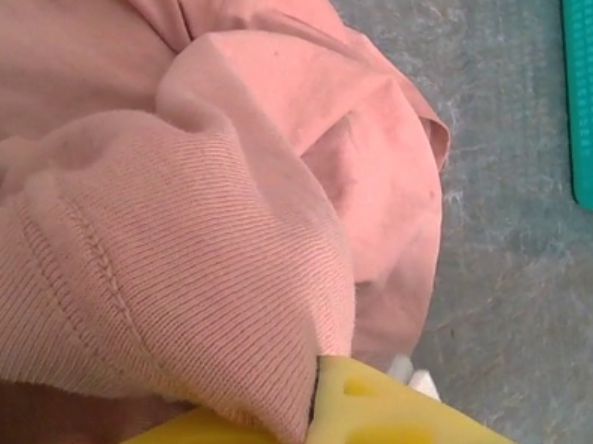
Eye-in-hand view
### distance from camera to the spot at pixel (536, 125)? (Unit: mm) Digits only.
560

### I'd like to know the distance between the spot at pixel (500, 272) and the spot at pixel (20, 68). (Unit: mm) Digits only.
400

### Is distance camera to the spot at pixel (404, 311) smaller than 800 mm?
Yes.

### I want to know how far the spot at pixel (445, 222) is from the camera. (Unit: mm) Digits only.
445

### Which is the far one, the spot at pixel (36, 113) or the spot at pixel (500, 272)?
spot at pixel (500, 272)

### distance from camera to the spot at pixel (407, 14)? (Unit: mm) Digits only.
435

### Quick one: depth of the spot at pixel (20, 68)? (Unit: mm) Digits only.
216

